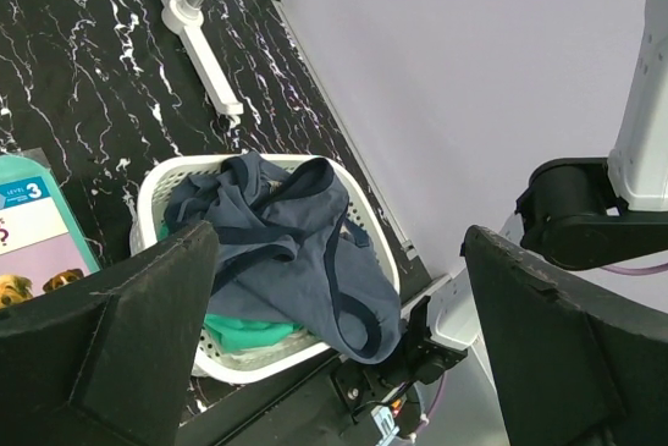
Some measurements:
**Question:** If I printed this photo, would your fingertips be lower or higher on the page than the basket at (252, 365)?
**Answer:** higher

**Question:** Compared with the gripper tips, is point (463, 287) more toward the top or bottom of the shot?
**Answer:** bottom

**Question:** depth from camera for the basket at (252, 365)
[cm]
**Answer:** 47

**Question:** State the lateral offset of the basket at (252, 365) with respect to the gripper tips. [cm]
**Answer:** left: 9

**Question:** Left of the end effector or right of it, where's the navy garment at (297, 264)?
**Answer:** left

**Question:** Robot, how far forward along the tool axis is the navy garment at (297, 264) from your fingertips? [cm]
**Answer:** 18

